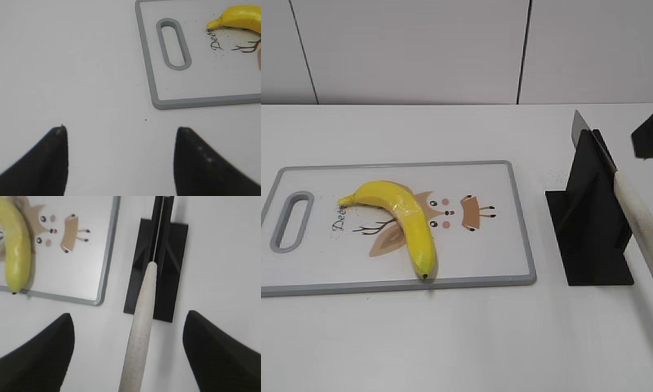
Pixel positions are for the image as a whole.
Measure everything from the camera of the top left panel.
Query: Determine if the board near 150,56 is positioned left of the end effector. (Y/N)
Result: N
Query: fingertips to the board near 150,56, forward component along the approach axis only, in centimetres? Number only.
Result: 32.3
